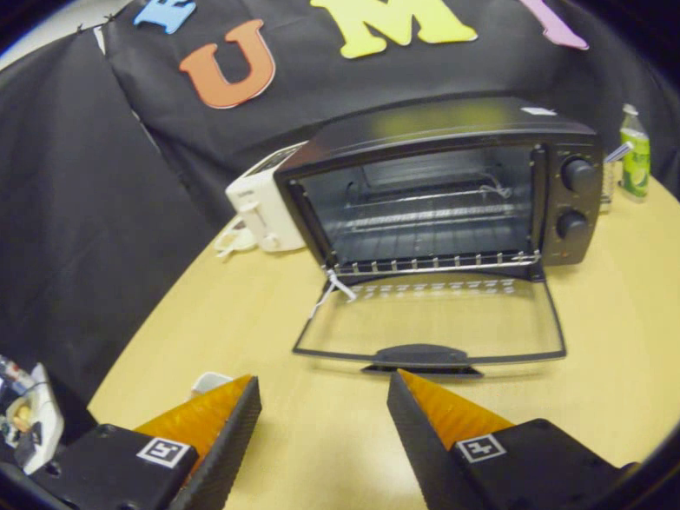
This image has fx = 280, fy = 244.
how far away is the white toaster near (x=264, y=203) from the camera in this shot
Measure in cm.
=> about 41.8 cm
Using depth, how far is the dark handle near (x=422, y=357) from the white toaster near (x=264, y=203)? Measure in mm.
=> about 336 mm
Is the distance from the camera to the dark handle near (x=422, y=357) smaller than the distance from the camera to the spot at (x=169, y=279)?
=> yep
